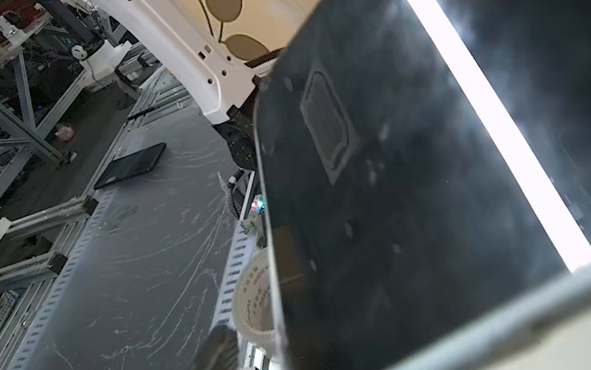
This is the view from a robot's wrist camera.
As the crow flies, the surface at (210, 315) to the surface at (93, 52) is 1104mm.
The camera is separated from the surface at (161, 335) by 536mm.
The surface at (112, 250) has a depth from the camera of 704mm.
